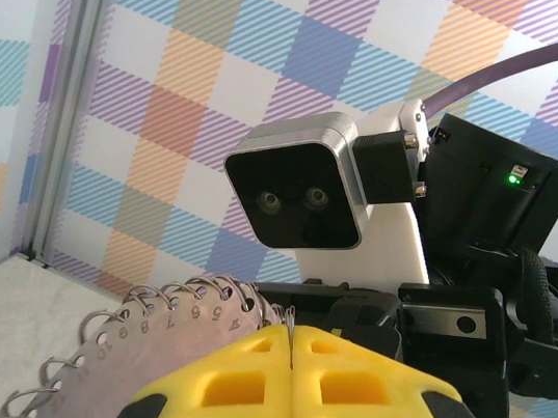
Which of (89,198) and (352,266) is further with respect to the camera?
(89,198)

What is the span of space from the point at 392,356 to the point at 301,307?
47mm

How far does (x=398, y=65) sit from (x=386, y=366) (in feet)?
1.836

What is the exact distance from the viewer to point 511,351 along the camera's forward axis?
0.198 meters

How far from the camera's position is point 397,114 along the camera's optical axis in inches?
5.62

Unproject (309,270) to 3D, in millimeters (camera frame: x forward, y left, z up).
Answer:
(170, -13, -25)

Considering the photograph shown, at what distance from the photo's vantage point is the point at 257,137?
139 mm

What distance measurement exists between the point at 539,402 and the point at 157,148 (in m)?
0.775

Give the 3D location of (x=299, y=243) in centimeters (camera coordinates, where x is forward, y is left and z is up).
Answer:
(14.7, -0.8, -1.2)

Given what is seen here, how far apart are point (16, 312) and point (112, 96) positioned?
344mm

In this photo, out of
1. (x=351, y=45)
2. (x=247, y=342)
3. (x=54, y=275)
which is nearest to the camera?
(x=247, y=342)

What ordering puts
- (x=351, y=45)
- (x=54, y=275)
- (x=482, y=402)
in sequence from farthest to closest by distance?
(x=54, y=275) > (x=351, y=45) > (x=482, y=402)

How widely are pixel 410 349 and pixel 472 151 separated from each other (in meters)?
0.095

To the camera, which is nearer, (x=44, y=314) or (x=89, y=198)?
(x=44, y=314)

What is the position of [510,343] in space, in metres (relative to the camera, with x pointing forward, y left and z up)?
(0.199, -0.115, -0.067)

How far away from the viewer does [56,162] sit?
66.2cm

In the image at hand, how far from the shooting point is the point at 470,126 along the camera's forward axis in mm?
184

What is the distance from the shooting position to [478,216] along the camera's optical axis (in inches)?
7.43

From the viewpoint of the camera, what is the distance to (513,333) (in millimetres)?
198

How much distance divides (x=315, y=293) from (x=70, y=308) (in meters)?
0.586

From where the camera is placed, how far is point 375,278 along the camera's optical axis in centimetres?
15.9

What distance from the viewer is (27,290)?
620 mm

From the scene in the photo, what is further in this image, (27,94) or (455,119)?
(27,94)
